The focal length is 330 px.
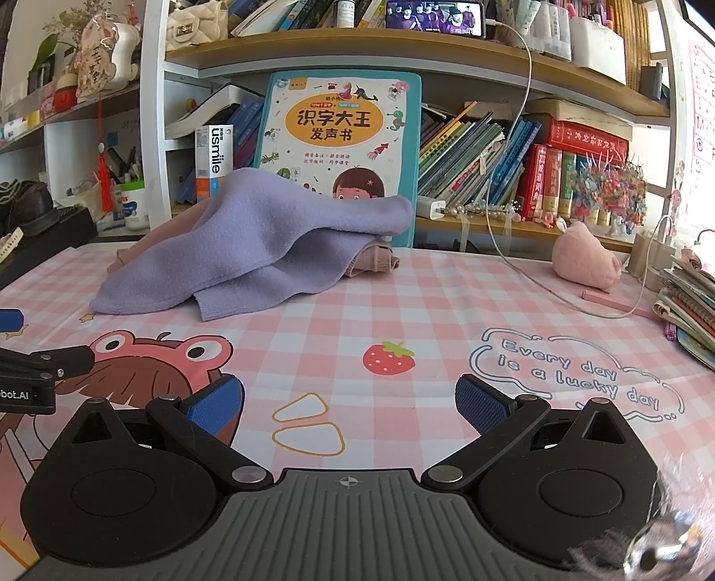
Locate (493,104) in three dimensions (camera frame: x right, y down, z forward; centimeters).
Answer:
(26.5, -34.9, 48.7)

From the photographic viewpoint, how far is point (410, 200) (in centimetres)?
44.5

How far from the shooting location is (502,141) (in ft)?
1.59

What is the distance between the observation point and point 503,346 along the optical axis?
0.26m

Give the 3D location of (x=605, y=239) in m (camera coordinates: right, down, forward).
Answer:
(0.483, -0.108, 0.475)

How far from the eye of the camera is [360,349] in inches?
10.03

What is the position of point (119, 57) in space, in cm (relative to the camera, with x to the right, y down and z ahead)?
(-40.3, -42.9, 37.2)

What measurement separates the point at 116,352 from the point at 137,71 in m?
0.54

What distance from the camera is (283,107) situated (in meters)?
0.46

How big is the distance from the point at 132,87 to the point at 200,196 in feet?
0.97

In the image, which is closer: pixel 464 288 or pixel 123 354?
pixel 123 354

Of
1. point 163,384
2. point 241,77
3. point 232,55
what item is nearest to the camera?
point 163,384

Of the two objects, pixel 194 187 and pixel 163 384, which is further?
pixel 194 187

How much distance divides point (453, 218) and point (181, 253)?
38.9cm

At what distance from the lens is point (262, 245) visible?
31.6 cm

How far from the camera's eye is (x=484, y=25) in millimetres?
338

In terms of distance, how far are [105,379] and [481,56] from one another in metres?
0.62

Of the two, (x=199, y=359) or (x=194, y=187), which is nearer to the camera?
(x=199, y=359)

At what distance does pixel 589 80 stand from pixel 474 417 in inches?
22.86

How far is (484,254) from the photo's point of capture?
470mm

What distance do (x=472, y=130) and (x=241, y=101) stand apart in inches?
15.76

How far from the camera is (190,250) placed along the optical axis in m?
0.29

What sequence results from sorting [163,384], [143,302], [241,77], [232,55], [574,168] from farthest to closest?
[241,77], [574,168], [232,55], [143,302], [163,384]
